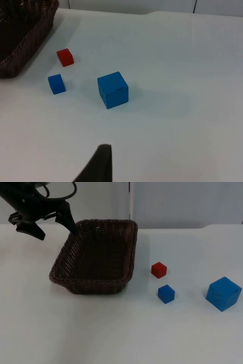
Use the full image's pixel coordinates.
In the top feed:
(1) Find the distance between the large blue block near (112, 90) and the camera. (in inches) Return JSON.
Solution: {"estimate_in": 17.8}
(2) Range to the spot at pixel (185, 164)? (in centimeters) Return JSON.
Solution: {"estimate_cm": 40.2}
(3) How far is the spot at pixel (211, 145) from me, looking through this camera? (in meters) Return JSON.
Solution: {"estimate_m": 0.425}
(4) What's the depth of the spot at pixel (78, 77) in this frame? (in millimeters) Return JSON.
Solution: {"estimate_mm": 545}
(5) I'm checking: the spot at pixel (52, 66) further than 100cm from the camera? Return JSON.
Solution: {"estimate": false}
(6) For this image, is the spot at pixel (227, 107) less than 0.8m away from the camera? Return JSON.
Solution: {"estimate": true}
